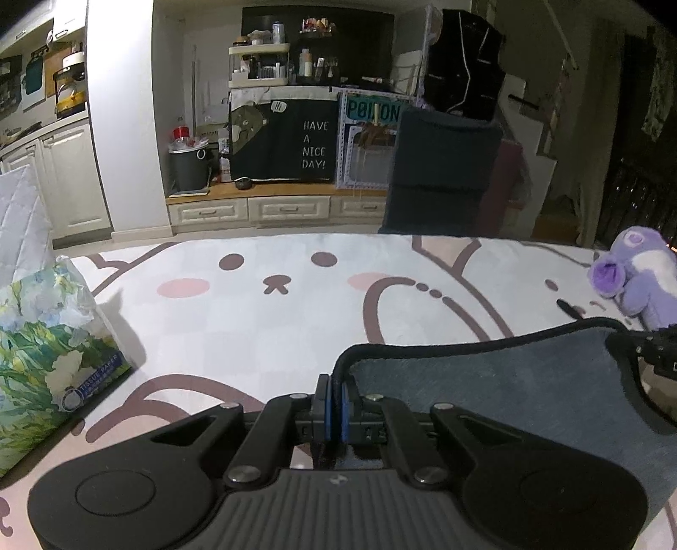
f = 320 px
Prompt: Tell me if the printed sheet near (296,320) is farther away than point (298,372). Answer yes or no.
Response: yes

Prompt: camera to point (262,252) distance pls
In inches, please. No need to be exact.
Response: about 12 inches

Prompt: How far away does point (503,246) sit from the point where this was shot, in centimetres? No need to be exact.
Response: about 36 centimetres

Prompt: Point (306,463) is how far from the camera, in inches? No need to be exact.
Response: about 6 inches

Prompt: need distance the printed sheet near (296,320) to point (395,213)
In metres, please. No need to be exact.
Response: about 0.83 metres

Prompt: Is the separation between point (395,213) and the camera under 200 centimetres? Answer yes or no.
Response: yes

